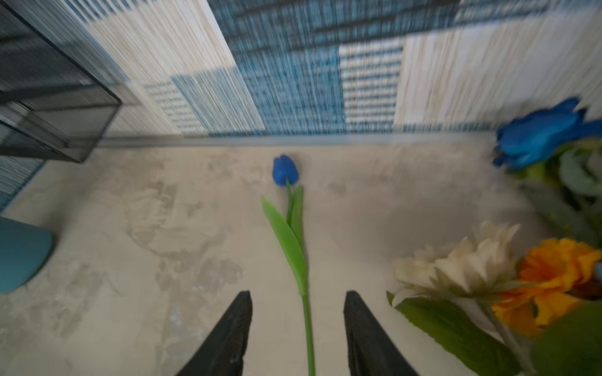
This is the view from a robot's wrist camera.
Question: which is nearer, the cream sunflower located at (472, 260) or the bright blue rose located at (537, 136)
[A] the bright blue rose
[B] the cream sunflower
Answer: B

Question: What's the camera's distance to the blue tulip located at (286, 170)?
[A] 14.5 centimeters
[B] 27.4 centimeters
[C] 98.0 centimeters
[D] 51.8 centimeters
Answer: B

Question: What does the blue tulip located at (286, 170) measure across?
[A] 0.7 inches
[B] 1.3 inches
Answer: B

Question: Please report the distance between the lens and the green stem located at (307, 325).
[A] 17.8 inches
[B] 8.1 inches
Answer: B

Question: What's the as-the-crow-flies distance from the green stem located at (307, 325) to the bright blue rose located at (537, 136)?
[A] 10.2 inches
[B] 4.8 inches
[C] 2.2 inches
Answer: A

